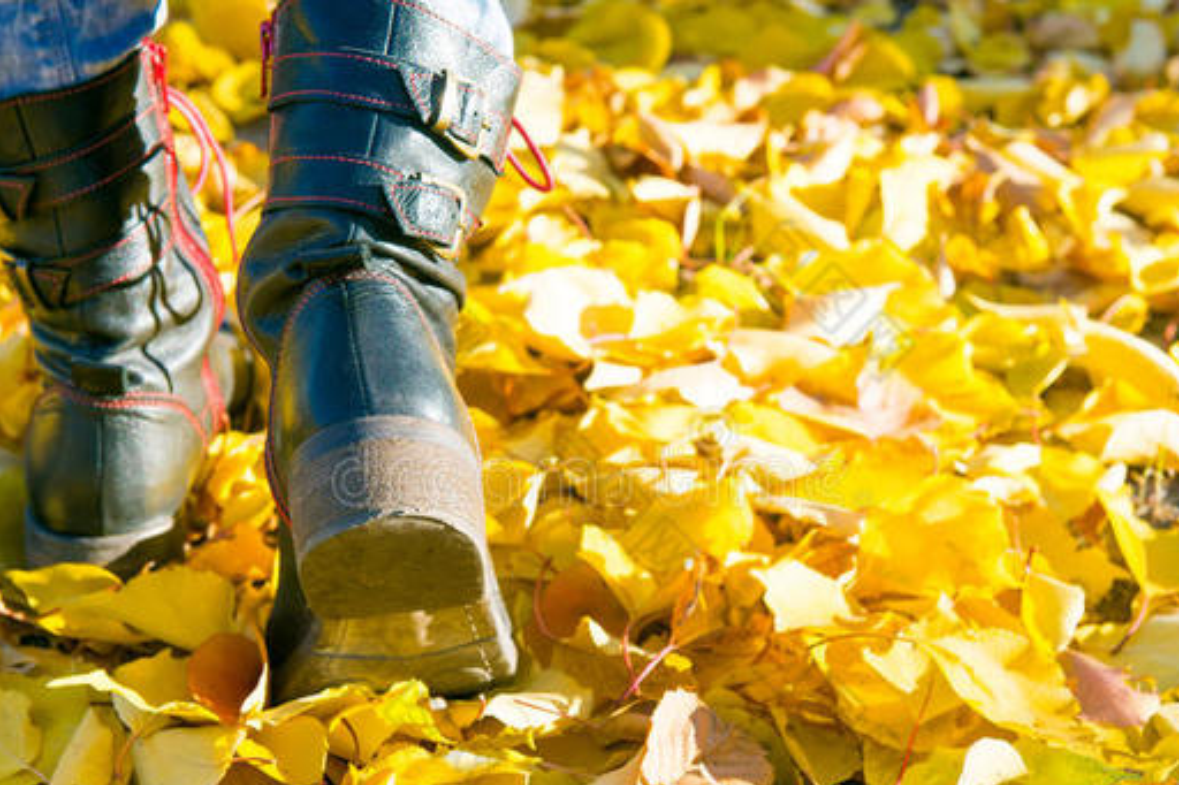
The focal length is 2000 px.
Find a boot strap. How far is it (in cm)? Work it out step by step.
Position in the image: (404, 97)
Opposite edges: (272, 63), (510, 123)
Size in pixels = √((510 - 272)² + (123 - 63)²) = 245 px
Actual size ≈ 10.0 cm
Depth = focal length × actual size / size in pixels = 2000 × 10.0 / 245 = 81.6 cm
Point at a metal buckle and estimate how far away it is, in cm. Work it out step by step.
Position in the image: (452, 109)
Opposite edges: (447, 70), (470, 157)
Size in pixels = √((470 - 447)² + (157 - 70)²) = 90 px
Actual size ≈ 3.7 cm
Depth = focal length × actual size / size in pixels = 2000 × 3.7 / 90 = 82.2 cm
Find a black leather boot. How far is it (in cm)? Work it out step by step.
Position in the image: (102, 307)
Opposite edges: (79, 86), (130, 569)
Size in pixels = √((130 - 79)² + (569 - 86)²) = 486 px
Actual size ≈ 22.7 cm
Depth = focal length × actual size / size in pixels = 2000 × 22.7 / 486 = 93.4 cm
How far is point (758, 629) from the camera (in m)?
0.908
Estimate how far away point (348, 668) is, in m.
0.828
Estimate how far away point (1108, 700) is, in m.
0.876
